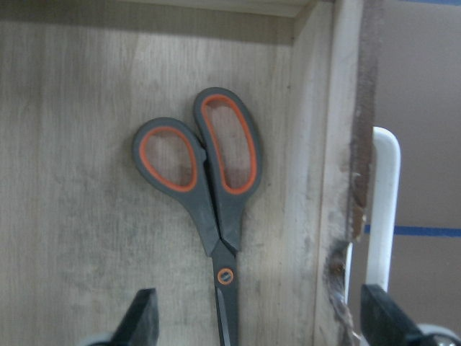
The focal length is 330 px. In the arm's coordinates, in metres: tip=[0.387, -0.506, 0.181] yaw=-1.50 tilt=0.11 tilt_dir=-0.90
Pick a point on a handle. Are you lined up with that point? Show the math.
Handle: at (233, 198)
Spot straight below the gripper: (242, 257)
Offset right in the image ≈ -0.006 m
Offset up in the image ≈ 0.041 m
Image right, in the arm's axes = (cos(yaw), sin(yaw)) = (cos(-1.50), sin(-1.50)) = (0.071, -0.997)
Image up, in the arm's axes = (-sin(yaw), cos(yaw)) = (0.997, 0.071)
Move = offset right · image right + offset up · image up = -0.006 · (0.071, -0.997) + 0.041 · (0.997, 0.071) = (0.040, 0.009) m
New position = tip + move = (0.387, -0.506) + (0.040, 0.009) = (0.427, -0.497) m
Distance to move = √(0.040² + 0.009²) = 0.041 m
Lined up (within 0.02 m)? 0.041 ≥ 0.02, so no
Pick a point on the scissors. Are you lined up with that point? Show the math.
Scissors: at (217, 214)
Spot straight below the gripper: (242, 257)
Offset right in the image ≈ -0.016 m
Offset up in the image ≈ 0.030 m
Image right, in the arm's axes = (cos(yaw), sin(yaw)) = (cos(-1.50), sin(-1.50)) = (0.071, -0.997)
Image up, in the arm's axes = (-sin(yaw), cos(yaw)) = (0.997, 0.071)
Move = offset right · image right + offset up · image up = -0.016 · (0.071, -0.997) + 0.030 · (0.997, 0.071) = (0.029, 0.018) m
New position = tip + move = (0.387, -0.506) + (0.029, 0.018) = (0.416, -0.488) m
Distance to move = √(0.029² + 0.018²) = 0.034 m
Lined up (within 0.02 m)? 0.034 ≥ 0.02, so no
